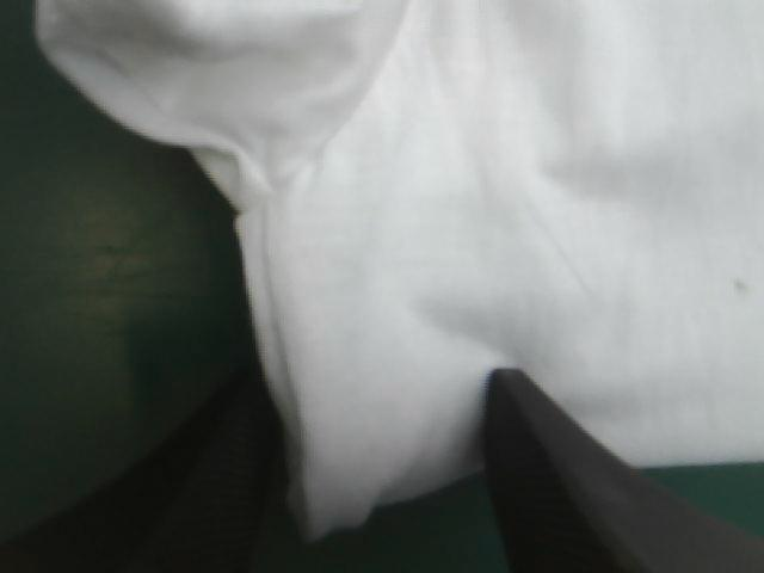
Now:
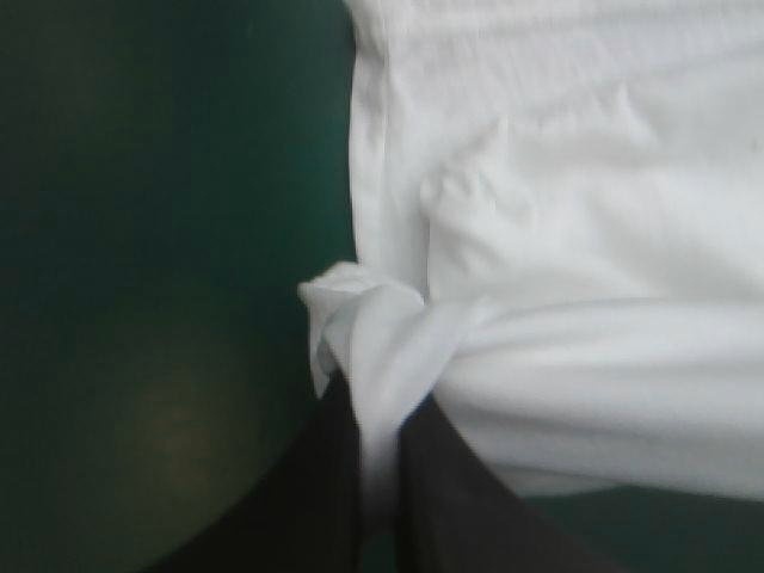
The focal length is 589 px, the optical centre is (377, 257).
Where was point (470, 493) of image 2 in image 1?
on the gripper
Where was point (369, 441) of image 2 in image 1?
moved
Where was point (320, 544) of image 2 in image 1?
on the gripper
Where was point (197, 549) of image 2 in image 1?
on the gripper
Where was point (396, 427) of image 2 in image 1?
moved
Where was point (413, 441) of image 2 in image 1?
on the gripper
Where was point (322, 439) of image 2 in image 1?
on the gripper
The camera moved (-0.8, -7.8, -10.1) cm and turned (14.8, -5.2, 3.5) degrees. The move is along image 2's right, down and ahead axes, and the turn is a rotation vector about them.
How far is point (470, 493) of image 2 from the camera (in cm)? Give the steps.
Same point in image 1: it moves with the camera, so can't triangulate
Estimated depth ≈ 7.5 cm
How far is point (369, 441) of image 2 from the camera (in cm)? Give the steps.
Same point in image 1: it moved, so can't triangulate
Estimated depth ≈ 9.3 cm
